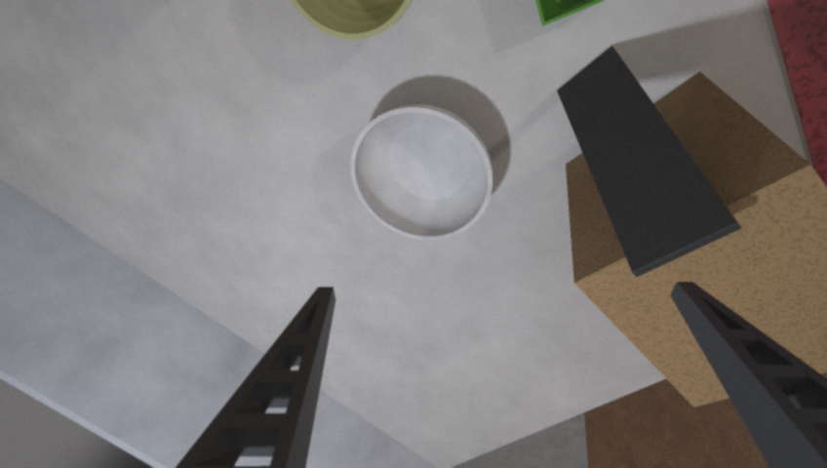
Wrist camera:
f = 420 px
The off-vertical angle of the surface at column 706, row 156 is 0°.
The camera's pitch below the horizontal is 53°.
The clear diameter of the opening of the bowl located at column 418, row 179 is 10.0 cm.
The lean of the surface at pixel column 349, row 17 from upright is 30°.
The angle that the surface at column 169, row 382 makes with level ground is 90°.
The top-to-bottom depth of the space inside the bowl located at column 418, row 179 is 3.0 cm.
